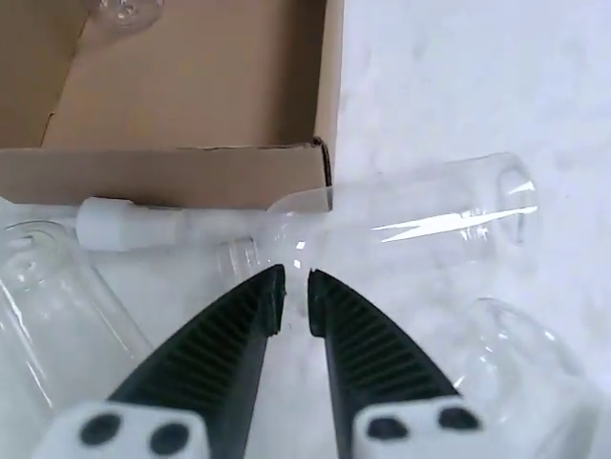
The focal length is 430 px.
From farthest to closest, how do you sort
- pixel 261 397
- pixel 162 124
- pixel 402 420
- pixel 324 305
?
pixel 162 124 > pixel 261 397 > pixel 324 305 > pixel 402 420

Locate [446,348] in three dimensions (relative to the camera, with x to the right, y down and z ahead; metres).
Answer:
(0.055, 0.049, 0.179)

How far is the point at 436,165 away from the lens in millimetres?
217

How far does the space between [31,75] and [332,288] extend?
193mm

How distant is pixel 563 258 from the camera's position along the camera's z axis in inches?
7.63

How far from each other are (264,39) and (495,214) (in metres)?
0.167

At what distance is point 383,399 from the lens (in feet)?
0.280

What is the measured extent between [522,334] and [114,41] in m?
0.270

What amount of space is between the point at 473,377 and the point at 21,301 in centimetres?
20.1

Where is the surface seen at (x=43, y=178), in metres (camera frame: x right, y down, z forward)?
(-0.118, -0.022, 0.188)

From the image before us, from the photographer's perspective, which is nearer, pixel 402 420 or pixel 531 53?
pixel 402 420

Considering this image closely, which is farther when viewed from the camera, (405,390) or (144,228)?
(144,228)

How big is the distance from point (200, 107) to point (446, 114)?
136 millimetres

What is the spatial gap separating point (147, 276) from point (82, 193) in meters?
0.049

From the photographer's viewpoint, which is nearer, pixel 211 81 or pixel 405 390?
pixel 405 390

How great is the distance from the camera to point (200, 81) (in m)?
0.249

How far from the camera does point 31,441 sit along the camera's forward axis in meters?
0.172

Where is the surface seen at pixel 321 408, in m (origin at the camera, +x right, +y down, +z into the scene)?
(0.003, 0.071, 0.171)

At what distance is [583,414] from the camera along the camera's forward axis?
164 mm

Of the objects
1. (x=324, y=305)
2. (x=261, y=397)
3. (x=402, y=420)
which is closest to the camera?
(x=402, y=420)

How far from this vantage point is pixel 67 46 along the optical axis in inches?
9.41

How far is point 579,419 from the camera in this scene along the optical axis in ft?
0.538

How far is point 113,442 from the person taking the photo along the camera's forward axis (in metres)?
0.070
